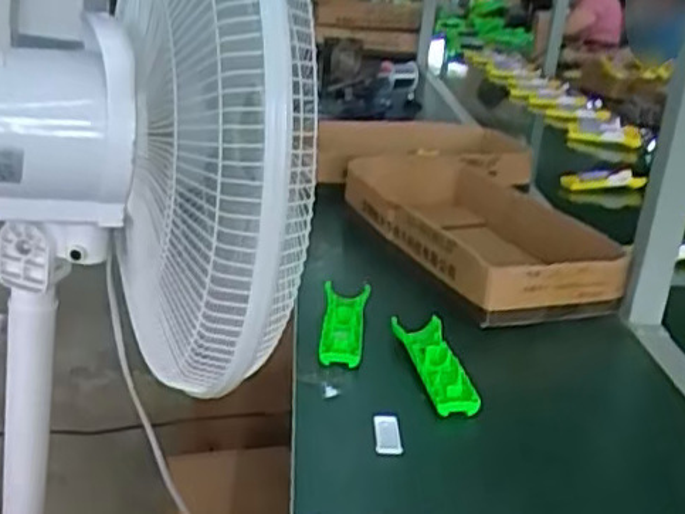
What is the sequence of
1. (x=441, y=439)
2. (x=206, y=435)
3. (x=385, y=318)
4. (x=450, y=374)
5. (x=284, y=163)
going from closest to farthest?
1. (x=284, y=163)
2. (x=441, y=439)
3. (x=450, y=374)
4. (x=385, y=318)
5. (x=206, y=435)

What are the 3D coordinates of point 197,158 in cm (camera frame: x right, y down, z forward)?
(-8.9, -6.0, 50.7)

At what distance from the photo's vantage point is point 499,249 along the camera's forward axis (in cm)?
130.8

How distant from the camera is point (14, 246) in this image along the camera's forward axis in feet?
2.082

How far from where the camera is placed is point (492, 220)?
1310 millimetres

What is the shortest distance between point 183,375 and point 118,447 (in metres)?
1.082

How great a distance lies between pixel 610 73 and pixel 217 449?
1776mm

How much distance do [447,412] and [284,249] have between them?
347 mm

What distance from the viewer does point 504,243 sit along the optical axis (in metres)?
1.303

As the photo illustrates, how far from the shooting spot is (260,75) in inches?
18.60

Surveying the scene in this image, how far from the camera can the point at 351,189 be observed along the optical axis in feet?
4.413

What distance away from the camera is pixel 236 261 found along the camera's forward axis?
50.8 cm

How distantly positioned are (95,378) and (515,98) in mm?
1534

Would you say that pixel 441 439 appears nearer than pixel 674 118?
Yes

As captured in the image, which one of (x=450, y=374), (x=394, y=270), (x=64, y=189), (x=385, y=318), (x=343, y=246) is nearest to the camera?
(x=64, y=189)

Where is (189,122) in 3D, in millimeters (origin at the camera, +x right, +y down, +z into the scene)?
(-96, -84, 519)

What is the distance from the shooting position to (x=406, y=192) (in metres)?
1.371

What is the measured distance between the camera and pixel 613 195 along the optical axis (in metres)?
1.601

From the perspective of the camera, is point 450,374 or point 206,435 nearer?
point 450,374

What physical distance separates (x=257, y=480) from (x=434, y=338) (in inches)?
23.64

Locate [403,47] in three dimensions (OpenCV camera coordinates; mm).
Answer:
(206, -708, 2816)

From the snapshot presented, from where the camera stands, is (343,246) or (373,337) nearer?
(373,337)

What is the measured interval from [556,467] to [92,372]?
1580 mm
